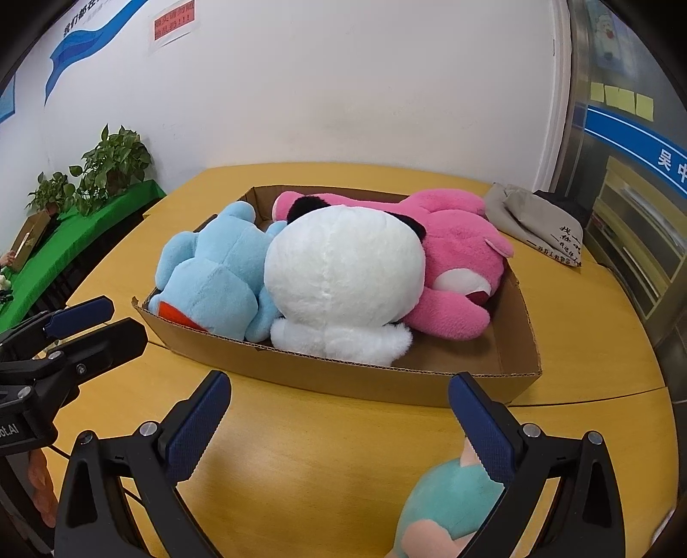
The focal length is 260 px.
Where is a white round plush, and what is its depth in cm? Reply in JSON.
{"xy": [339, 266], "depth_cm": 21.7}
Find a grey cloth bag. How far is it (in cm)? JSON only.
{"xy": [516, 212], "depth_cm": 51.4}
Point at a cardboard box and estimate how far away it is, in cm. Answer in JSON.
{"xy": [502, 359], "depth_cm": 28.5}
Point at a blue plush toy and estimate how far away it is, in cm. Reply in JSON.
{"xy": [211, 272], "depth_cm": 26.5}
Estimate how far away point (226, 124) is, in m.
0.785
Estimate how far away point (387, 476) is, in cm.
21.2
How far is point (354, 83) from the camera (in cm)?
63.6
